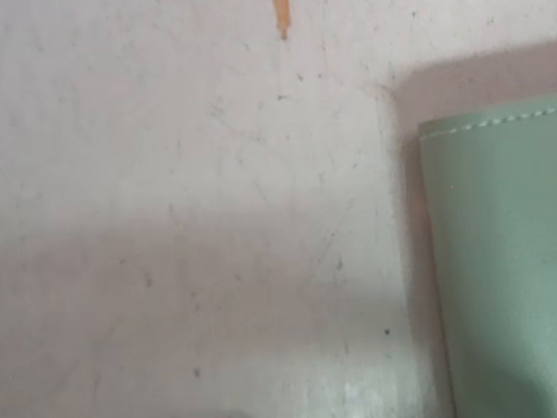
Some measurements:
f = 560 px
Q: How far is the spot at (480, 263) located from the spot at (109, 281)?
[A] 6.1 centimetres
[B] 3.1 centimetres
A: A
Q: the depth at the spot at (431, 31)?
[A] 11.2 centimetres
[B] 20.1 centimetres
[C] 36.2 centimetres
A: A
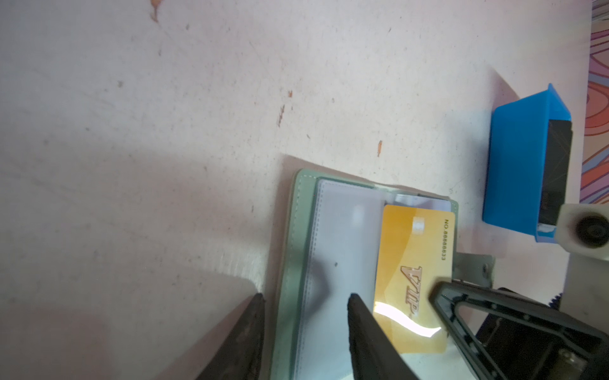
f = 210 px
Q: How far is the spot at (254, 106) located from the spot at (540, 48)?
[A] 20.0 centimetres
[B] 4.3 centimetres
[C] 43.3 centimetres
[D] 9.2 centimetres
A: C
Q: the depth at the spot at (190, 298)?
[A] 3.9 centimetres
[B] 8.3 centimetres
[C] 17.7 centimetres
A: B
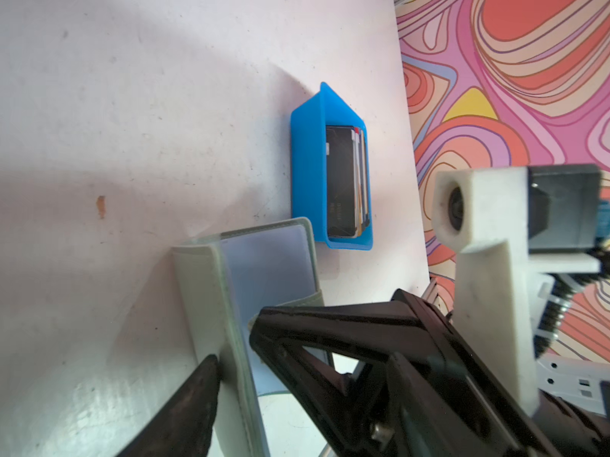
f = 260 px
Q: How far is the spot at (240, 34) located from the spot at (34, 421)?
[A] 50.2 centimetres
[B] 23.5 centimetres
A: B
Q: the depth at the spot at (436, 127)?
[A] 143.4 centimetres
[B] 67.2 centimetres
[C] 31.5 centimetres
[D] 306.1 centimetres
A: B
